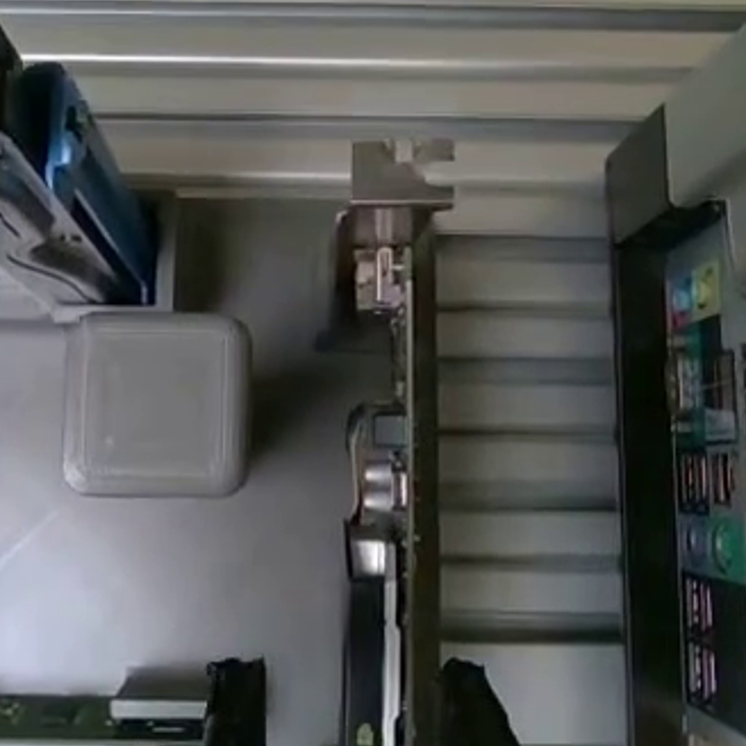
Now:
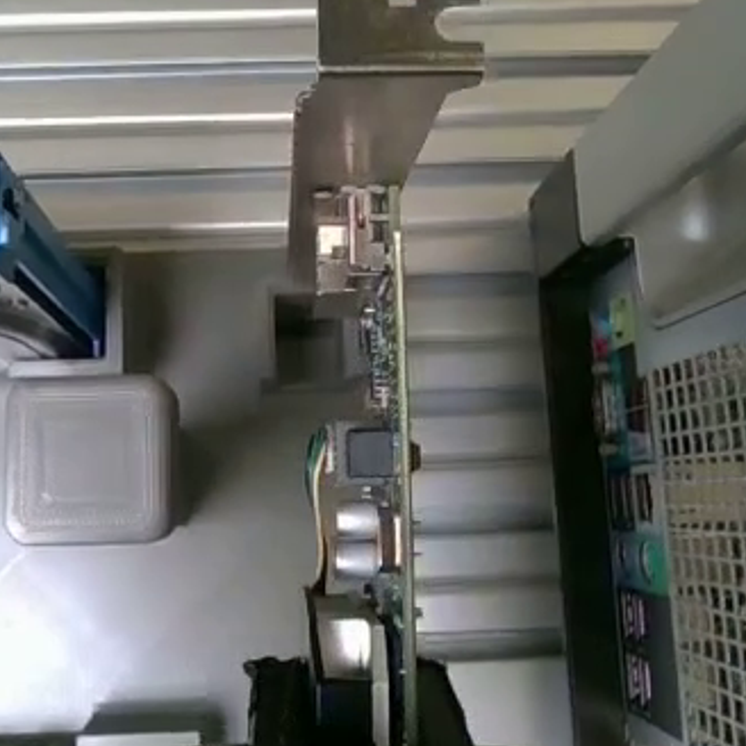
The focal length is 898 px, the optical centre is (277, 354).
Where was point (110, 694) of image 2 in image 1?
[146, 659]
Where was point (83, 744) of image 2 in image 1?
[117, 709]
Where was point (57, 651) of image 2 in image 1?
[91, 612]
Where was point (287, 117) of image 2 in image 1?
[351, 62]
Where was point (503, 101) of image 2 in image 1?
[581, 54]
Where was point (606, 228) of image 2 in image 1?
[696, 189]
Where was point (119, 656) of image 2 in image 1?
[159, 618]
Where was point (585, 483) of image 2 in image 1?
[654, 462]
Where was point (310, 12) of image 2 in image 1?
out of view
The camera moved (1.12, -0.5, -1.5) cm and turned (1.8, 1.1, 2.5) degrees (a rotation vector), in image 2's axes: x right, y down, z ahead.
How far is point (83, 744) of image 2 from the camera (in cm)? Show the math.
In image 1: (117, 709)
Lens distortion: small
Corrected for the turn = (117, 709) rotated by (-1.8, -1.1, -2.5) degrees = (113, 751)
Parallax in x = 113 - 83 = 30 px
Pixels from centre = 113 - 277 = -164 px
Depth = (focal length × move right - pixels from centre × move ahead) / parallax = (898 × 1.12 - (-164) × (-1.5)) / 30 = (1005.76 - 246) / 30 = 759.76 / 30 = 25.3 cm
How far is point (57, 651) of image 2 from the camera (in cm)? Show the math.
In image 1: (91, 612)
Lens distortion: small
Corrected for the turn = (91, 612) rotated by (-1.8, -1.1, -2.5) degrees = (83, 652)
Parallax in x = 83 - 57 = 26 px
Pixels from centre = 83 - 277 = -194 px
Depth = (focal length × move right - pixels from centre × move ahead) / parallax = (898 × 1.12 - (-194) × (-1.5)) / 26 = (1005.76 - 291) / 26 = 714.76 / 26 = 27.5 cm
